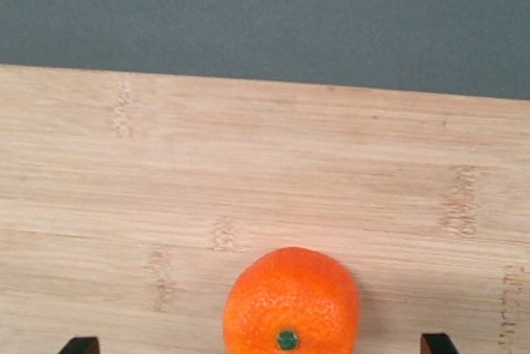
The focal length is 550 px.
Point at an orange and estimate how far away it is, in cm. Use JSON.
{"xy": [291, 309], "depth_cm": 24.1}
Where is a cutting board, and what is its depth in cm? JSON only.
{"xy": [126, 192], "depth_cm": 30.1}
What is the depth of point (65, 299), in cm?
31.0
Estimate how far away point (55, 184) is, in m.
0.304
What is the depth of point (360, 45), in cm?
29.4
